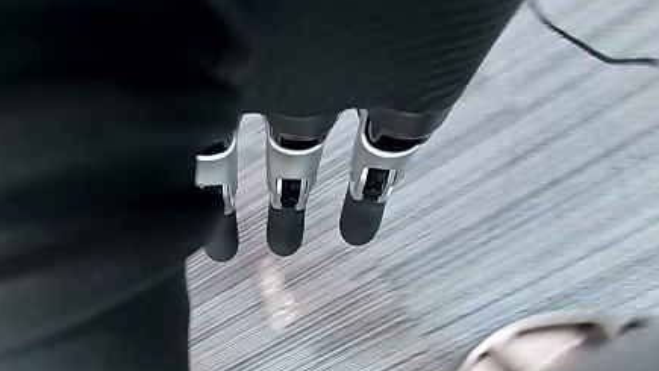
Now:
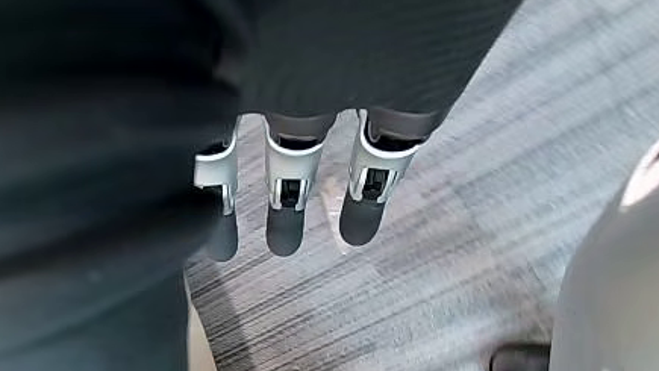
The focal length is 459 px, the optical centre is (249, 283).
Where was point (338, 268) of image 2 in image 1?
[274, 349]
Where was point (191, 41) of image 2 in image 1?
on the gripper
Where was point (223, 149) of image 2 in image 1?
on the gripper
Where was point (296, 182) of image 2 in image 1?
on the gripper
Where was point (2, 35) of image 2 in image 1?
on the gripper
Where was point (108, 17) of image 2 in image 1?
on the gripper
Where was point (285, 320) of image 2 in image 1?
out of view
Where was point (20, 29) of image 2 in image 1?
on the gripper
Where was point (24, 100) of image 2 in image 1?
on the gripper
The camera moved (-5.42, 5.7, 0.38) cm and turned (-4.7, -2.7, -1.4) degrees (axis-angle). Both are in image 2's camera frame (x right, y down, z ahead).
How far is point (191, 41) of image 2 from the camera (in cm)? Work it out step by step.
In image 1: it moves with the camera, so can't triangulate
Depth ≈ 5.4 cm
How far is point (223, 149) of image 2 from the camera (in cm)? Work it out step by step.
In image 1: it moves with the camera, so can't triangulate
Depth ≈ 13.1 cm
